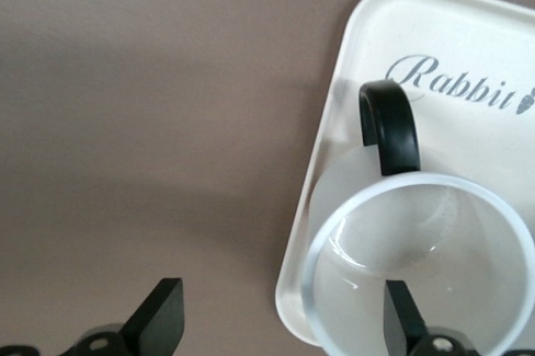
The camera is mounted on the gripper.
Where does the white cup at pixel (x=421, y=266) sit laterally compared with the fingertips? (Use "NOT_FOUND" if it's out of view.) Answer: right 0.078 metres
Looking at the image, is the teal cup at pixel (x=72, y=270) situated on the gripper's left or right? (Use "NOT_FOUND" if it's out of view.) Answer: NOT_FOUND
